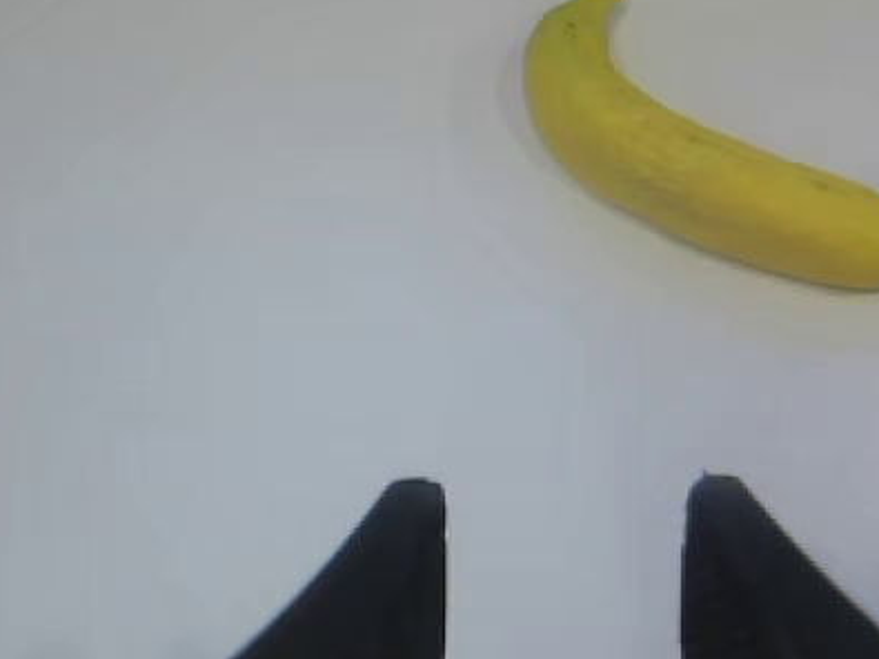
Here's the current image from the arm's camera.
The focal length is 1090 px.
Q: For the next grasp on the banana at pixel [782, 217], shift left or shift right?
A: Confirmed: right.
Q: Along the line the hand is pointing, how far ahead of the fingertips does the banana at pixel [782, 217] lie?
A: About 265 millimeters.
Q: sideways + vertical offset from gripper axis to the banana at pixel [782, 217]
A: Move the gripper 79 millimeters to the right and 48 millimeters down.
